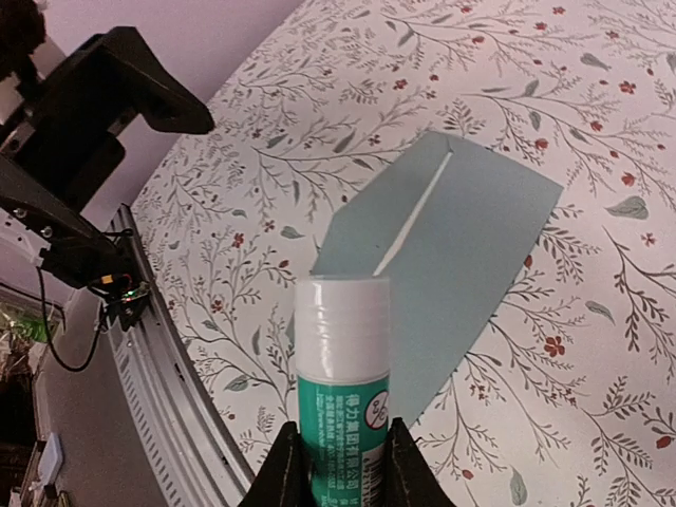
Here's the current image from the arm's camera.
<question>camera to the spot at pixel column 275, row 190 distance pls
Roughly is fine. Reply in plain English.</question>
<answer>Somewhere near 39 centimeters.</answer>
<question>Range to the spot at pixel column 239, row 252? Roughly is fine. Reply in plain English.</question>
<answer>Close to 38 centimeters.</answer>
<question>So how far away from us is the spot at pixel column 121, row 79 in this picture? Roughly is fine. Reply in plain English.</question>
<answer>The camera is 16 centimeters from the spot at pixel column 121, row 79.</answer>
